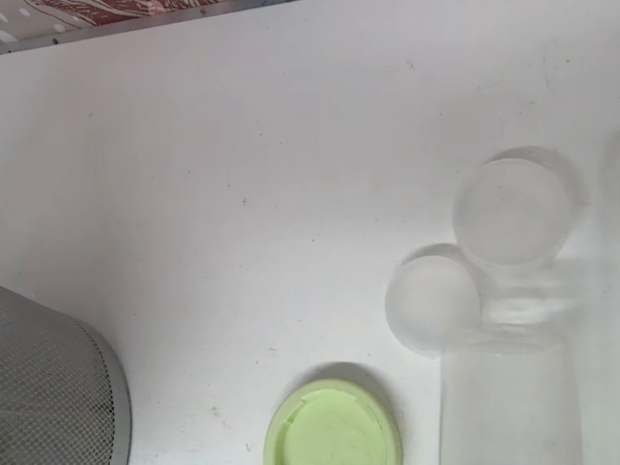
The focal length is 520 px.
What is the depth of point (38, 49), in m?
0.527
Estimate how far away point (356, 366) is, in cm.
32.2
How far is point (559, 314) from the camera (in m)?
0.295
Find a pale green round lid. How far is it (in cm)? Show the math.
Pixel: (334, 449)
Opposite edges: (263, 458), (403, 458)
Apparent size = 403 - 263 = 140 px
Real size: about 8.1 cm
Distance = focal length * real size / apparent size = 520 * 8.1 / 140 = 30.1 cm
